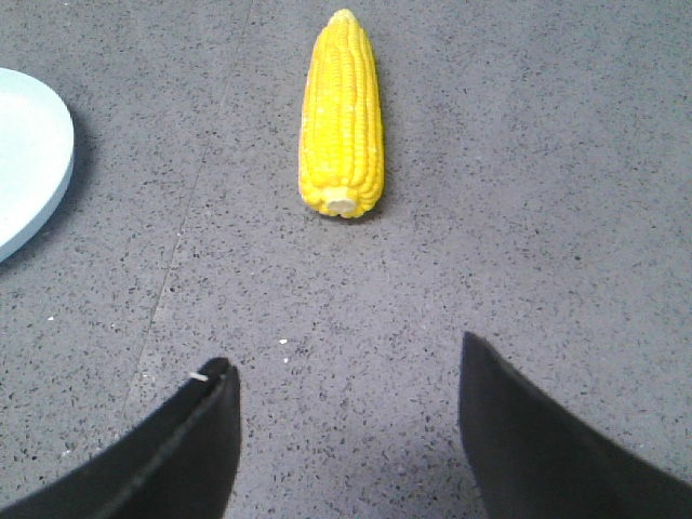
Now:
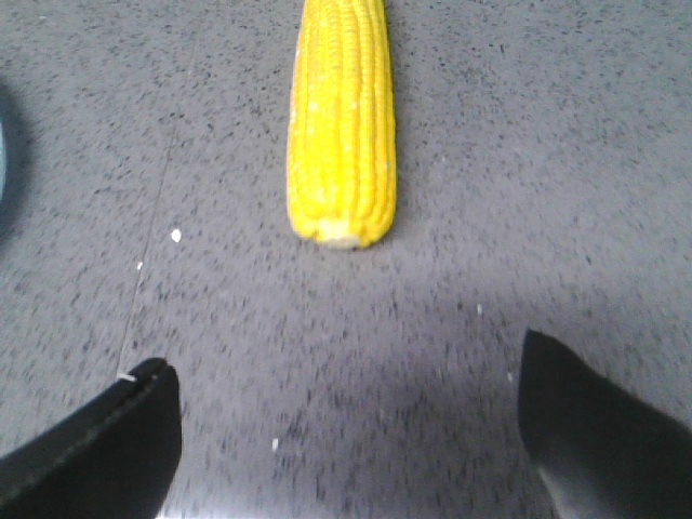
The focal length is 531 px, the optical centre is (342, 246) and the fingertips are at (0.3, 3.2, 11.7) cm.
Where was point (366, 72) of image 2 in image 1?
[360, 90]
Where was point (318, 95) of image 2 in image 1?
[324, 103]
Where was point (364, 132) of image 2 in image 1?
[358, 126]
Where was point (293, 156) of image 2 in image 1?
[304, 144]
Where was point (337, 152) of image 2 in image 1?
[339, 138]
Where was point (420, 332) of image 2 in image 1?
[403, 281]
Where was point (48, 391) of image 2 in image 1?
[98, 321]
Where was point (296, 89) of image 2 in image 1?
[306, 103]
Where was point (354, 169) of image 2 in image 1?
[351, 149]
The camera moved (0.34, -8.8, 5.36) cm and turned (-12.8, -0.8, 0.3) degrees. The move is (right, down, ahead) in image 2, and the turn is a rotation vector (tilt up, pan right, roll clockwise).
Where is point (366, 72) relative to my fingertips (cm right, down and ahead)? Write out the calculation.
Same point in image 1: (360, 90)
Lens distortion: small
Without the rotation = (360, 90) rotated by (12.8, 0.8, -0.3) degrees = (368, -51)
Shift in y = -51 − 72 = -123 px
Pixels from centre = -51 − 246 = -297 px
Depth = (focal length × move down − pixels from centre × move ahead) ÷ shift = (531 × (-8.8) − (-297) × 5.36) ÷ (-123) = (-4672.8 − (-1591.92)) ÷ (-123) = -3080.88 ÷ (-123) = 25.0 cm
Right of the camera = (x − centre x) × depth ÷ focal length = (366 − 342) × 25.0 ÷ 531 = 1.1 cm
Down from the camera = (y − centre y) × depth ÷ focal length = (72 − 246) × 25.0 ÷ 531 = -8.2 cm
Offset = (right, down, depth) − fingertips = (1.1, -8.2, 25.0) − (0.3, 3.2, 11.7) = (0.8, -11.4, 13.3) cm
Would the fingertips close on that exact spot? no
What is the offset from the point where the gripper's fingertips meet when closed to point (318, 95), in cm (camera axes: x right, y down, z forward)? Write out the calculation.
Same point in image 1: (324, 103)
Lens distortion: small
Without the rotation = (324, 103) rotated by (12.8, 0.8, -0.3) degrees = (329, -35)
Shift in y = -35 − 95 = -130 px
Pixels from centre = -35 − 246 = -281 px
Depth = (focal length × move down − pixels from centre × move ahead) ÷ shift = (531 × (-8.8) − (-281) × 5.36) ÷ (-130) = (-4672.8 − (-1506.16)) ÷ (-130) = -3166.64 ÷ (-130) = 24.4 cm
Right of the camera = (x − centre x) × depth ÷ focal length = (318 − 342) × 24.4 ÷ 531 = -1.1 cm
Down from the camera = (y − centre y) × depth ÷ focal length = (95 − 246) × 24.4 ÷ 531 = -6.9 cm
Offset = (right, down, depth) − fingertips = (-1.1, -6.9, 24.4) − (0.3, 3.2, 11.7) = (-1.4, -10.1, 12.7) cm
Would the fingertips close on that exact spot? no
